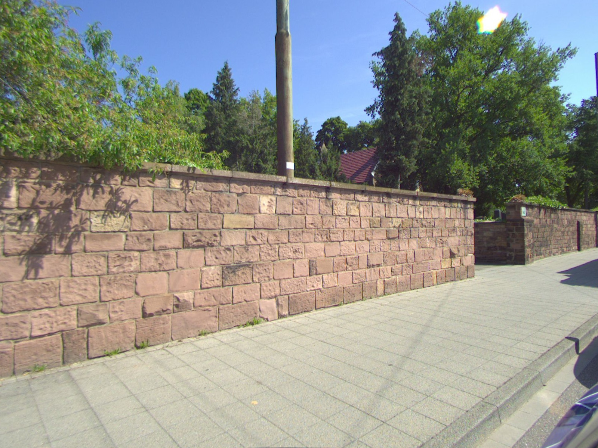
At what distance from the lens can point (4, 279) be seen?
10.4 feet

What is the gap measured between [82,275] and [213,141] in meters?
26.5

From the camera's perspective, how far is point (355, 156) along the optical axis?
5265 centimetres

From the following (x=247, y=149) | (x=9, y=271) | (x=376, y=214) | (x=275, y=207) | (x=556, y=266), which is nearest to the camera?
(x=9, y=271)

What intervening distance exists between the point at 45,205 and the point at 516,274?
35.2ft

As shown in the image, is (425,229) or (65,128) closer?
(65,128)

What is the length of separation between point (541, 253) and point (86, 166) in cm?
1532

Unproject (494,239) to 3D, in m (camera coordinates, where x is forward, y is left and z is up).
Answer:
(13.84, -7.17, -0.53)

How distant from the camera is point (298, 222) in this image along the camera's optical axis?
17.9 feet

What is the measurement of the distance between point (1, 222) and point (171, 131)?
2.93 metres

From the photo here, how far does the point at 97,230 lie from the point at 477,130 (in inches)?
1432

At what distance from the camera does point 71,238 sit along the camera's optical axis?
3.48 meters

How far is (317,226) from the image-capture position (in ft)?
18.9

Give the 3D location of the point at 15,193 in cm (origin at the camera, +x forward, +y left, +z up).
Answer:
(323, 252, 26)

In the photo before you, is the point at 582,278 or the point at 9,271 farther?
the point at 582,278

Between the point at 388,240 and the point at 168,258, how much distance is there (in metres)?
4.24

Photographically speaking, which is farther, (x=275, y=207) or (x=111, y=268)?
(x=275, y=207)

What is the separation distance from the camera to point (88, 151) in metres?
3.42

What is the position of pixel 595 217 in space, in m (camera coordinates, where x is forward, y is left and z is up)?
(20.01, -15.63, 0.36)

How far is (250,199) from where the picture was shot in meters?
4.91

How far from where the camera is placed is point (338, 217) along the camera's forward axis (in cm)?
608

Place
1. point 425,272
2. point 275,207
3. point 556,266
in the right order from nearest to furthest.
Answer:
point 275,207
point 425,272
point 556,266

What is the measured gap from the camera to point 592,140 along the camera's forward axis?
3174 cm
